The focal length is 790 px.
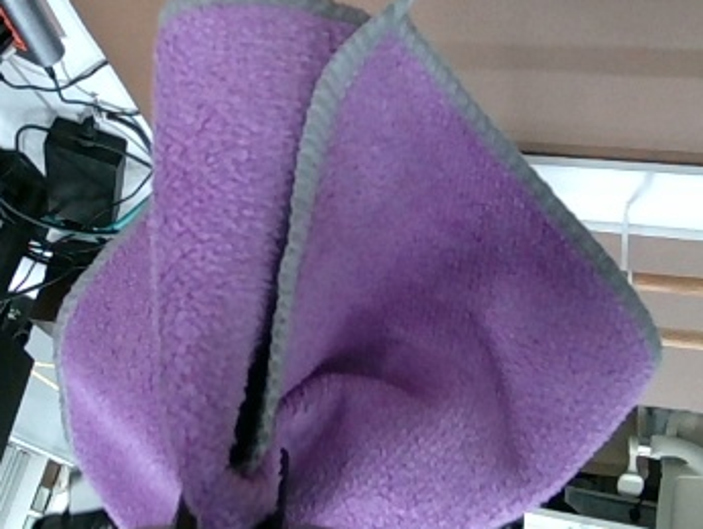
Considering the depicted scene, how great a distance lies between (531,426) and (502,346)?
20mm

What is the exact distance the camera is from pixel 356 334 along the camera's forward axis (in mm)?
168

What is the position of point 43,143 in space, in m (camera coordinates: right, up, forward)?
(-0.333, 0.130, 0.821)

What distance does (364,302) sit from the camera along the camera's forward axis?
16.7 cm

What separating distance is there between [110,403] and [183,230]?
0.169 ft

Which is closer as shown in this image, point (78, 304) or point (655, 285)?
point (78, 304)

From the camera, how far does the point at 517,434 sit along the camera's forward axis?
0.604 feet

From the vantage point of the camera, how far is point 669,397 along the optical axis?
1.12 m

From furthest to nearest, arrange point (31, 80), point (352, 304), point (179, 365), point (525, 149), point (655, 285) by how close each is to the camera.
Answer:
point (655, 285)
point (31, 80)
point (525, 149)
point (352, 304)
point (179, 365)

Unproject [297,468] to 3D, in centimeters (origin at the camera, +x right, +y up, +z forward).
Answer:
(-1.1, -3.9, 15.4)

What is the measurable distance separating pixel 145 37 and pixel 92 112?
0.638 feet

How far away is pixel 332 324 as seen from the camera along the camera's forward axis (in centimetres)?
16.3

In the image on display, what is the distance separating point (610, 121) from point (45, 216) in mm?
660

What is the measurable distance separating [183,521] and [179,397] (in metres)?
0.02

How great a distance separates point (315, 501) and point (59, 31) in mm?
644

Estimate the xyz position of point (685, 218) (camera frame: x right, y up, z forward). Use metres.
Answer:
(0.294, 0.041, 0.714)

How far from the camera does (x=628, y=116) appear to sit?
612 mm

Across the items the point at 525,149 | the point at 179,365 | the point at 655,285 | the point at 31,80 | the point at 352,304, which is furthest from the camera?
the point at 655,285

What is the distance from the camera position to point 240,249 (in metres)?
0.14

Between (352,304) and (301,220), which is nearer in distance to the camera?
(301,220)

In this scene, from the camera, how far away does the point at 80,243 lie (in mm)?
991

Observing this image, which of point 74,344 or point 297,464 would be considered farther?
point 74,344

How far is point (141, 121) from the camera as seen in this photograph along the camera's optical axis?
0.80m
